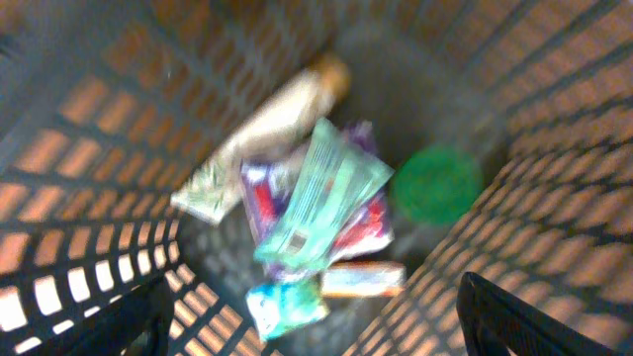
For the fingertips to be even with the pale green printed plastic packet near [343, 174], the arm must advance 6.7in.
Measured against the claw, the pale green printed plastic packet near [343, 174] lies right.
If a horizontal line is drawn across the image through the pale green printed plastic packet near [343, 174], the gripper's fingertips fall below it.
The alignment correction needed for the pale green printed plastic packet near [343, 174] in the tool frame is 0.9in right and 1.6in down.
